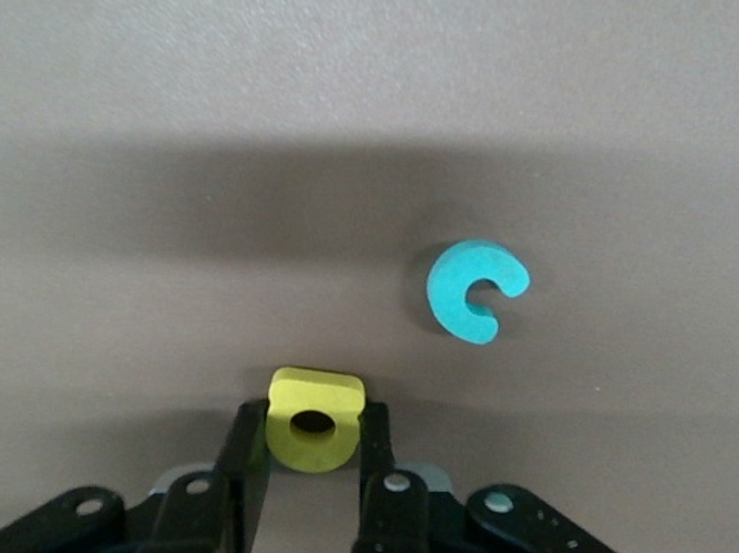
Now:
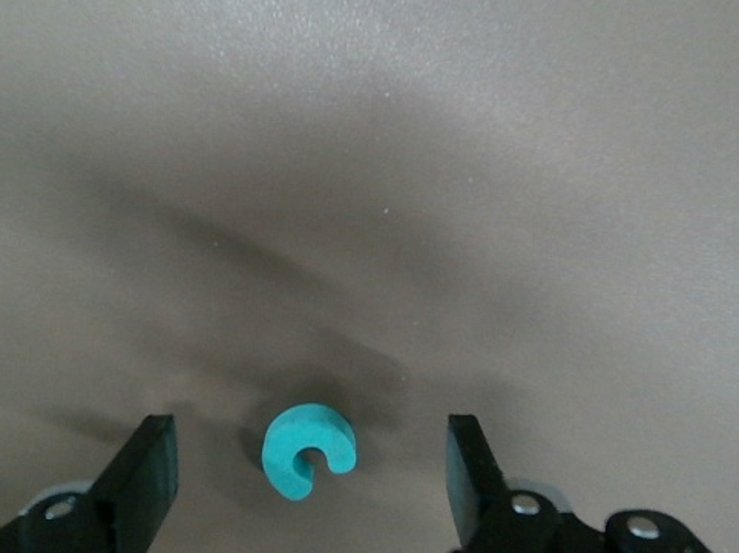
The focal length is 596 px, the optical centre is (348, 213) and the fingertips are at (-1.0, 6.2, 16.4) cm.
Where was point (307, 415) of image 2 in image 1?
[460, 249]
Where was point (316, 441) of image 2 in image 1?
[481, 273]
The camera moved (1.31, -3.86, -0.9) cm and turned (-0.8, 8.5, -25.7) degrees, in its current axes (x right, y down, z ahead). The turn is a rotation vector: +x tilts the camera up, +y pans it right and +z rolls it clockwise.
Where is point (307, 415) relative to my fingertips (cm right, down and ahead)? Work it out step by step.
Match in image 1: (460, 249)
Lens distortion: small
Corrected for the turn = (460, 249) rotated by (0.8, -8.5, 25.7) degrees = (349, 265)
Shift in y = 265 − 415 = -150 px
Pixels from centre = 265 − 213 = 52 px
Depth = (focal length × move down − pixels from centre × move ahead) ÷ shift = (596 × (-3.86) − 52 × (-0.9)) ÷ (-150) = (-2300.56 − (-46.8)) ÷ (-150) = -2253.76 ÷ (-150) = 15.0 cm
Right of the camera = (x − centre x) × depth ÷ focal length = (307 − 348) × 15.0 ÷ 596 = -1.0 cm
Down from the camera = (y − centre y) × depth ÷ focal length = (415 − 213) × 15.0 ÷ 596 = 5.1 cm
From the fingertips = (right, down, depth) − fingertips = (-1.0, 5.1, 15.0) − (-1.0, 6.2, 16.4) = (0.0, -1.1, -1.4) cm
Between the fingers? maybe
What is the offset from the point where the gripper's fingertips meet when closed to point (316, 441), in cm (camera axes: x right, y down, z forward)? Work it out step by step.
Match in image 1: (481, 273)
Lens distortion: small
Corrected for the turn = (481, 273) rotated by (0.8, -8.5, 25.7) degrees = (357, 295)
Shift in y = 295 − 441 = -146 px
Pixels from centre = 295 − 213 = 82 px
Depth = (focal length × move down − pixels from centre × move ahead) ÷ shift = (596 × (-3.86) − 82 × (-0.9)) ÷ (-146) = (-2300.56 − (-73.8)) ÷ (-146) = -2226.76 ÷ (-146) = 15.3 cm
Right of the camera = (x − centre x) × depth ÷ focal length = (316 − 348) × 15.3 ÷ 596 = -0.8 cm
Down from the camera = (y − centre y) × depth ÷ focal length = (441 − 213) × 15.3 ÷ 596 = 5.9 cm
From the fingertips = (right, down, depth) − fingertips = (-0.8, 5.9, 15.3) − (-1.0, 6.2, 16.4) = (0.2, -0.3, -1.1) cm
Between the fingers? yes
